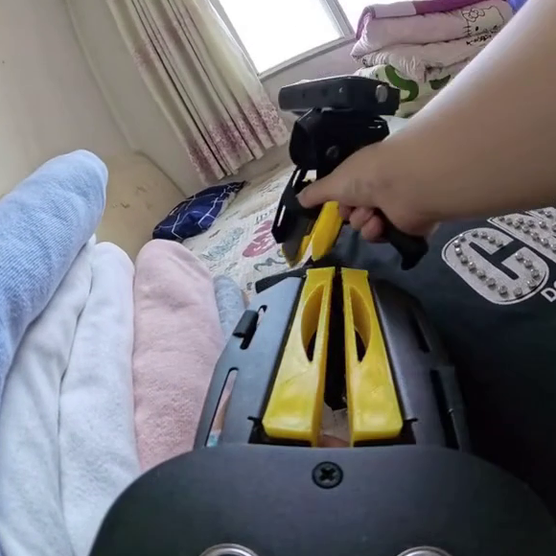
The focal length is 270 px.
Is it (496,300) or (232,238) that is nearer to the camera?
(496,300)

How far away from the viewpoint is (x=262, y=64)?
148.6cm

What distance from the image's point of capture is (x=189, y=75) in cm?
134.1

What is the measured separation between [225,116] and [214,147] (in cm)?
20.4

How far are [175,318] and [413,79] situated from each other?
116.8 cm

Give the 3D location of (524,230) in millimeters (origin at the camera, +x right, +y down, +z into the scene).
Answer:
(230, -43, 179)

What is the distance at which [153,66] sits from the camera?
129.6 cm

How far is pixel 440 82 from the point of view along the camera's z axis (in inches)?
31.46

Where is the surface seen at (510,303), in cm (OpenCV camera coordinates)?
(17.0, 2.2, 14.9)

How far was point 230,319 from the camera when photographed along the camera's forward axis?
0.274 metres

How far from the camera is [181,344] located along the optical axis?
0.574ft

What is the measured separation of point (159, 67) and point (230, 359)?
1.926 m

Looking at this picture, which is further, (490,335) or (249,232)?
(249,232)

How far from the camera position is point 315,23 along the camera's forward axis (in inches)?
51.92

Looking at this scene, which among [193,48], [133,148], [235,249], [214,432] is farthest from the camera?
[133,148]

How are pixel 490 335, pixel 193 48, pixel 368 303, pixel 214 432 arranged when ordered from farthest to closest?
pixel 193 48 → pixel 490 335 → pixel 368 303 → pixel 214 432

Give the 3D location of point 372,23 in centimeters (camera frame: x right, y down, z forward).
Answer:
(33.1, -105.9, 75.4)

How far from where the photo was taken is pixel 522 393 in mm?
105

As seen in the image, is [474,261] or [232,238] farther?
[232,238]

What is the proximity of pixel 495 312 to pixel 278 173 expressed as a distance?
1.326m

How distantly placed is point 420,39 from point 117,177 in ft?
5.275

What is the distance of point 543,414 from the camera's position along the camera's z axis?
89 millimetres

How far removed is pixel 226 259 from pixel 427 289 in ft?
1.575
